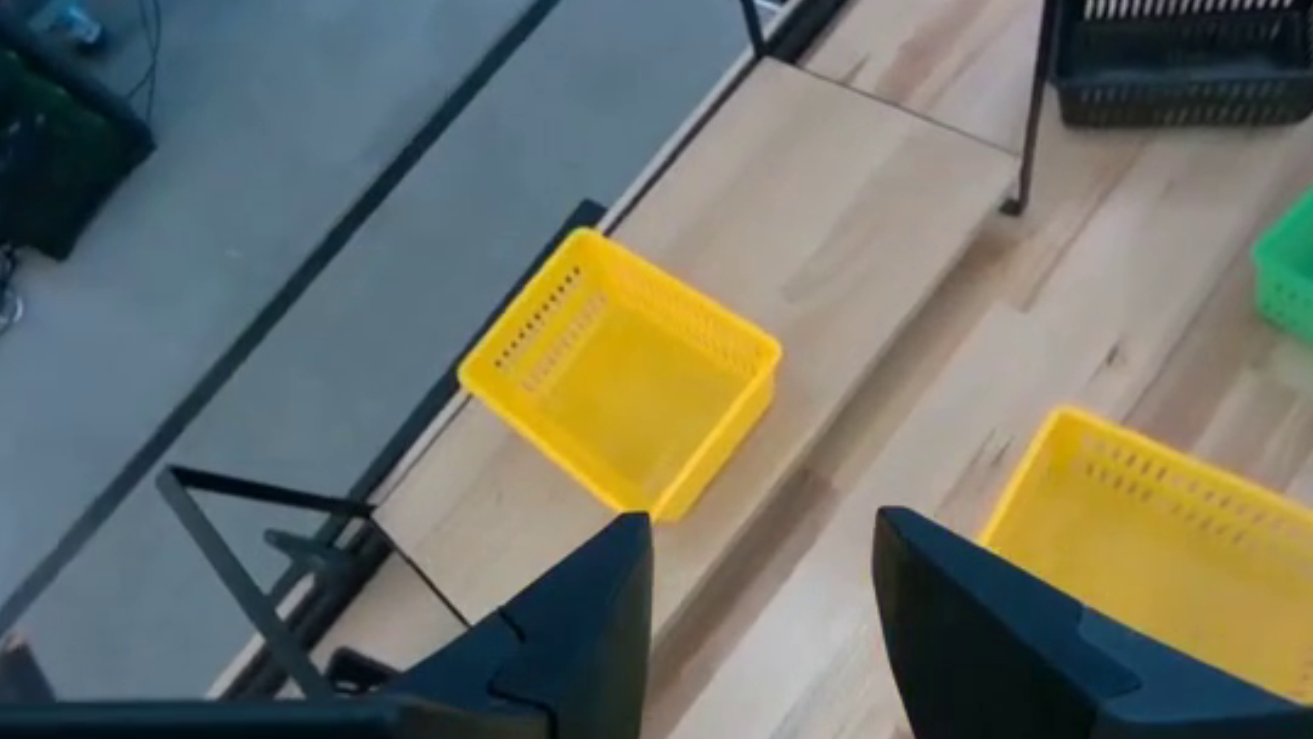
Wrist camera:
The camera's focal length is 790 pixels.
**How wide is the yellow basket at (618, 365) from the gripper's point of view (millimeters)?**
151

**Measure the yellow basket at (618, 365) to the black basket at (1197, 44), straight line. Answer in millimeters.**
423

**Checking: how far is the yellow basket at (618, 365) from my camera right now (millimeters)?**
482

